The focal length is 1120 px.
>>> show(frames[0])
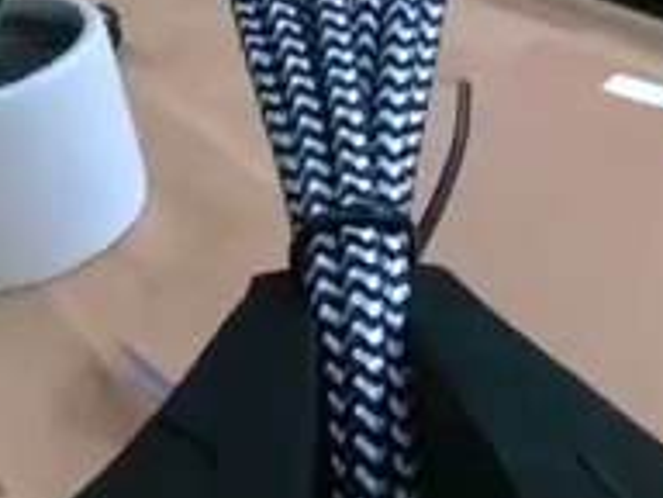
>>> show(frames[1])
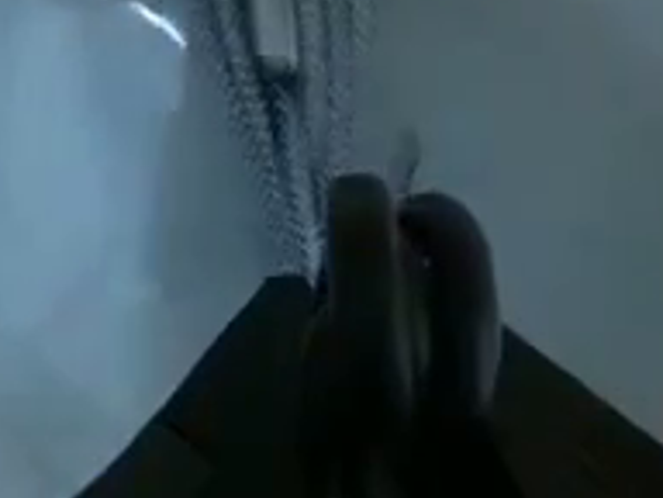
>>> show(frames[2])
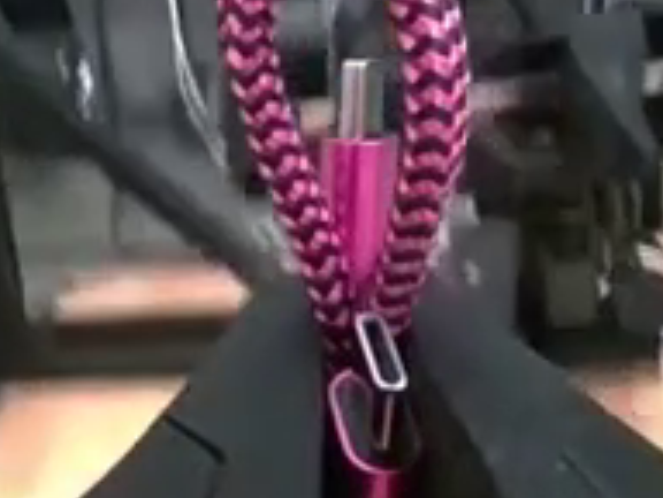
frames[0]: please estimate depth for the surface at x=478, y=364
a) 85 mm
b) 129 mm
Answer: a) 85 mm
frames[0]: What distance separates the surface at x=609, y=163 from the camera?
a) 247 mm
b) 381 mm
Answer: b) 381 mm
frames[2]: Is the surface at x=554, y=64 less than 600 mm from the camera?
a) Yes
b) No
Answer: a) Yes
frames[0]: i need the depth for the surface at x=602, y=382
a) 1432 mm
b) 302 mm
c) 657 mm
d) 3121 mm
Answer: b) 302 mm
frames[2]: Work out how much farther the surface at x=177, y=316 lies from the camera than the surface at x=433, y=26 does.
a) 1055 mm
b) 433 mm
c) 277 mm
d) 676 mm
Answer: d) 676 mm
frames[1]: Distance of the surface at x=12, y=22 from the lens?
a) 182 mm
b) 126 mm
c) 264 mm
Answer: a) 182 mm
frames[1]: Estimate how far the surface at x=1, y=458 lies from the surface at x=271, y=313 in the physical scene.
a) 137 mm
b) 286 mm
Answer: a) 137 mm
